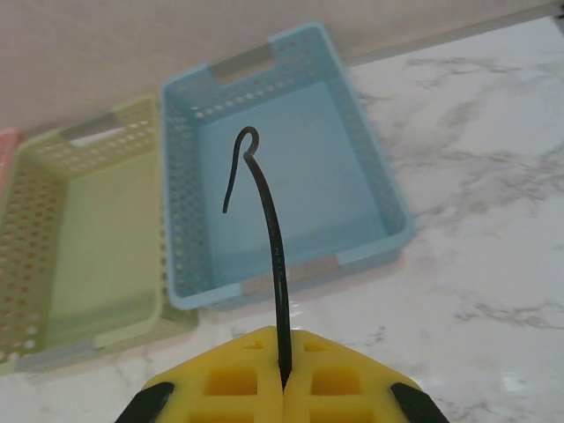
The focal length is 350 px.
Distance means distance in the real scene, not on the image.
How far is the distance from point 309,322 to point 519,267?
0.195 meters

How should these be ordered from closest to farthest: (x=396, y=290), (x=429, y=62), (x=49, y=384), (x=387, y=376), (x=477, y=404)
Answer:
(x=387, y=376) → (x=477, y=404) → (x=396, y=290) → (x=49, y=384) → (x=429, y=62)

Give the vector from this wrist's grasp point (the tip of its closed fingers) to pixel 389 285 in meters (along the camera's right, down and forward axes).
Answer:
(0.102, 0.033, 0.236)

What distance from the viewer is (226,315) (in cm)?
35.9

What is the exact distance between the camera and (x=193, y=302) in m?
0.284

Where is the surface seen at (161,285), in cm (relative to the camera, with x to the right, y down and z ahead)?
(-10.4, 6.2, 29.9)

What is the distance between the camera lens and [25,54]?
1.515ft

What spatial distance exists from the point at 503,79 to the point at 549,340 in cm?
28.6

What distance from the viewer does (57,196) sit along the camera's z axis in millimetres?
488

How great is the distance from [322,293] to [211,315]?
118 millimetres

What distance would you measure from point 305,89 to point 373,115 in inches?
3.95

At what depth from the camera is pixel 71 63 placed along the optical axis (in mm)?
479

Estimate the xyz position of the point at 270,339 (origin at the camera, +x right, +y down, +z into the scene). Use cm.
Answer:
(-0.3, 3.0, 8.2)

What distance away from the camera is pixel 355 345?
31.3 centimetres

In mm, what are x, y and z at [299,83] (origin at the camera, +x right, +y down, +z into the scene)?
(22, -172, 456)

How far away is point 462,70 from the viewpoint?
0.420 meters

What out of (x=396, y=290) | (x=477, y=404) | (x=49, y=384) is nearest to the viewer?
(x=477, y=404)

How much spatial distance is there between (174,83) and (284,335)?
0.415 m

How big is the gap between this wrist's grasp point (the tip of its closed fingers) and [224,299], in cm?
19.5

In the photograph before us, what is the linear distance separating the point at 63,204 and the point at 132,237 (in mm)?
143

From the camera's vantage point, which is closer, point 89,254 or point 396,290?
point 396,290

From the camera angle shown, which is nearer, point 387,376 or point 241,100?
point 387,376

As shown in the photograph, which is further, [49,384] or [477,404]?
[49,384]

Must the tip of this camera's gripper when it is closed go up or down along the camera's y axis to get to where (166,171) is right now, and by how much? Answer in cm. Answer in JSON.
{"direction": "up", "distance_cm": 8.0}

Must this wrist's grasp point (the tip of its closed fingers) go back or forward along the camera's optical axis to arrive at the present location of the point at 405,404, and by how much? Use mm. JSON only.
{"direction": "back", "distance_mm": 35}

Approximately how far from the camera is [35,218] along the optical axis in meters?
0.443

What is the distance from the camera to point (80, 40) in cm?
44.9
